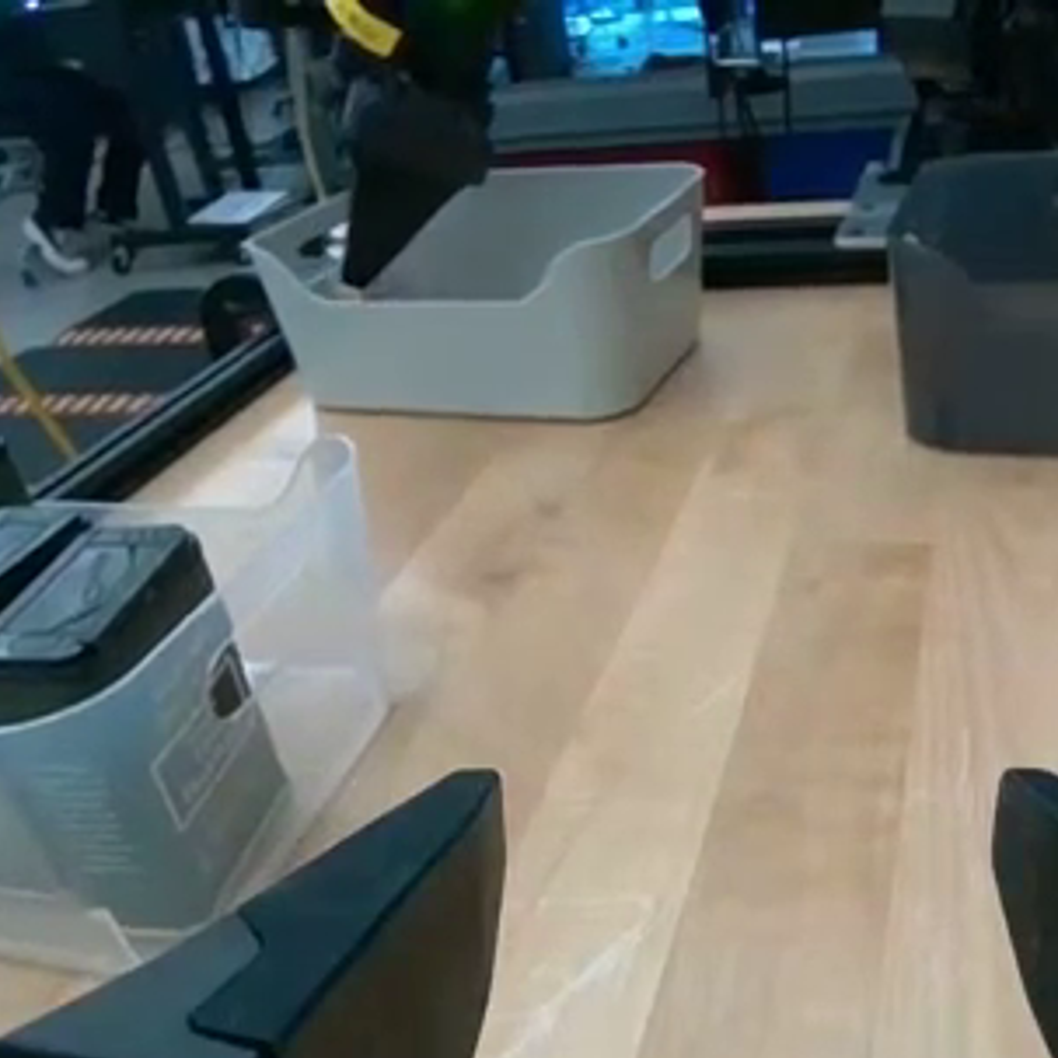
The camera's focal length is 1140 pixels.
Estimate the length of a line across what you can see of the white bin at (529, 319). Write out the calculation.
Real size ≈ 20.4 cm
Edge pixels: (267, 291), (700, 291)
Apparent size = 700 − 267 = 433 px
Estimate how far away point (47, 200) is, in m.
4.169
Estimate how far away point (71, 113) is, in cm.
410.8
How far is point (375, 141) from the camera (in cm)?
42.9
